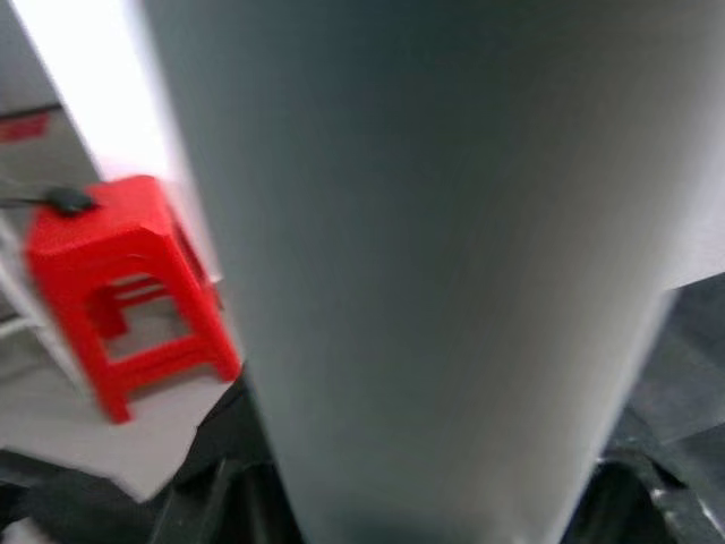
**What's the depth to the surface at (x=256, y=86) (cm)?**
Looks like 4.0 centimeters.

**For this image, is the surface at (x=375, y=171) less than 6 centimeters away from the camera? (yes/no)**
Yes.

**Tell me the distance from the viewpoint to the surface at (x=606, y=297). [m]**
0.047 meters, roughly.

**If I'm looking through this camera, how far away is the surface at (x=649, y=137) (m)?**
I'd say 0.040 meters.

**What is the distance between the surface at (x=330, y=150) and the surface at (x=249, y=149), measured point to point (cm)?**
That's roughly 0.8 centimeters.

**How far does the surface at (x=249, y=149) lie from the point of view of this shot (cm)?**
Looks like 4.3 centimeters.

